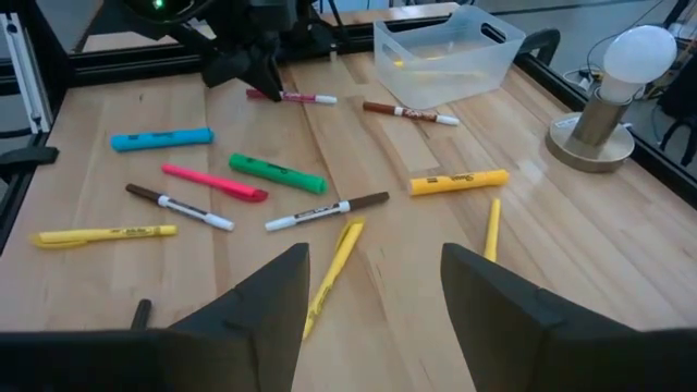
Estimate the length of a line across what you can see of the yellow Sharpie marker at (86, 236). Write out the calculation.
True span ~ 13.3 cm
Edge pixels: (32, 241), (176, 230)
Span in the image = sqrt((176 - 32)**2 + (241 - 230)**2) = 144 px
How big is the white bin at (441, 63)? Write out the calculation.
True span ~ 21.0 cm
Edge pixels: (377, 69), (522, 42)
Span in the image = sqrt((522 - 377)**2 + (69 - 42)**2) = 147 px
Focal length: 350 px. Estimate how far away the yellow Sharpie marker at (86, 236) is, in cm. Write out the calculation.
Distance = focal length * true span / span in the image = 350 * 13.3 / 144 = 32.3 cm
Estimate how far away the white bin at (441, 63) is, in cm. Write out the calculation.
Distance = focal length * true span / span in the image = 350 * 21.0 / 147 = 50.0 cm
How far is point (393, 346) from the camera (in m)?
0.289
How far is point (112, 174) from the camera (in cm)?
40.9
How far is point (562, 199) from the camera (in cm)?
40.6
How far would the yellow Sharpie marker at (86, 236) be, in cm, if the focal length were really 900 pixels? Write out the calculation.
Distance = focal length * true span / span in the image = 900 * 13.3 / 144 = 83.1 cm
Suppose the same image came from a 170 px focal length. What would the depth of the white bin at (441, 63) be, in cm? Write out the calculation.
Distance = focal length * true span / span in the image = 170 * 21.0 / 147 = 24.3 cm
